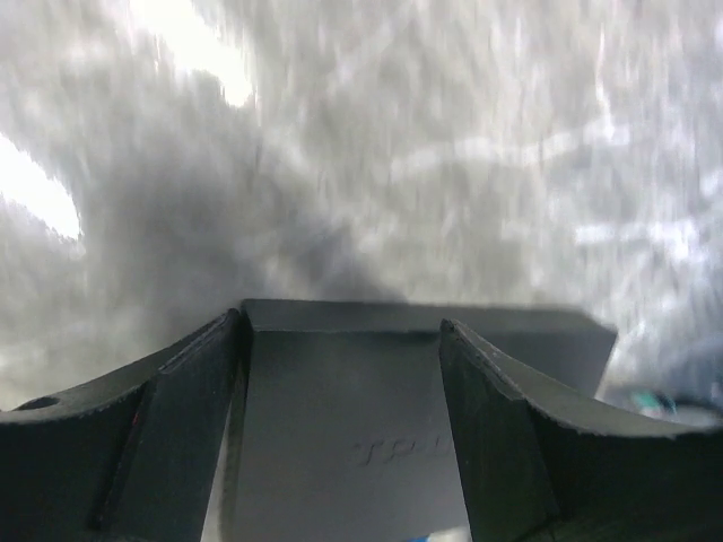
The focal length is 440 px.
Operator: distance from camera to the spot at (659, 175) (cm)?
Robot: 21 cm.
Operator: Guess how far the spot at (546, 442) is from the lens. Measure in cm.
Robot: 7 cm.
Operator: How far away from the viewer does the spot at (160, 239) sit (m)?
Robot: 0.13 m.
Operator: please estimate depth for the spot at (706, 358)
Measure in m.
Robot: 0.28 m.
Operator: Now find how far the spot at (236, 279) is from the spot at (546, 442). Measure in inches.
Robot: 4 in.
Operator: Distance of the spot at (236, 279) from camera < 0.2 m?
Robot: Yes.
